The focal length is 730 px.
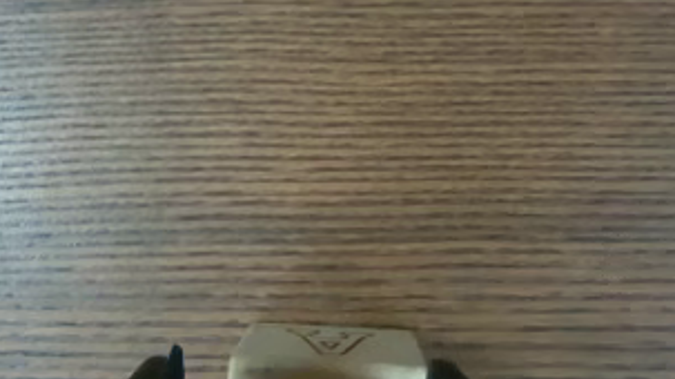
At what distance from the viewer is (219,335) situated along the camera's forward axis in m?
0.142

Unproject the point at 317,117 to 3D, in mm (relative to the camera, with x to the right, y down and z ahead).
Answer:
(-4, -14, 142)

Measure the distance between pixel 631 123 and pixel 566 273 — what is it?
31 mm

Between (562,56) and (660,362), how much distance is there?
0.060 meters

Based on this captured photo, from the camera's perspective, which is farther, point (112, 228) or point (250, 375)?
point (112, 228)

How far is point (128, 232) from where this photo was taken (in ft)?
0.468

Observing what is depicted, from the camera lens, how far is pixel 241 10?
14.2 cm

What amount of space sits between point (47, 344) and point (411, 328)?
0.071 meters

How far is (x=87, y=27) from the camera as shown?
14.3 cm

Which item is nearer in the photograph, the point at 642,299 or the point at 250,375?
the point at 250,375

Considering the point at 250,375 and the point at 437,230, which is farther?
the point at 437,230

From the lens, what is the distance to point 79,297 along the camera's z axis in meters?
0.143

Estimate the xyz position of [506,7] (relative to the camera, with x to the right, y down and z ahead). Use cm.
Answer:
(3.3, -3.6, 14.1)

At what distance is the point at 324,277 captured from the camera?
142 millimetres

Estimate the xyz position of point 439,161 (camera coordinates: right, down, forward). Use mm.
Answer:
(20, -6, 141)

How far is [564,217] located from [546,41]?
3.4cm

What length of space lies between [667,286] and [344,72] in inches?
2.88

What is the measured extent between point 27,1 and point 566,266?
4.71 inches

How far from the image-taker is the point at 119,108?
0.468 ft

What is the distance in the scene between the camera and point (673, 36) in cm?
14.1

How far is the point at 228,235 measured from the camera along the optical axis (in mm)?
142
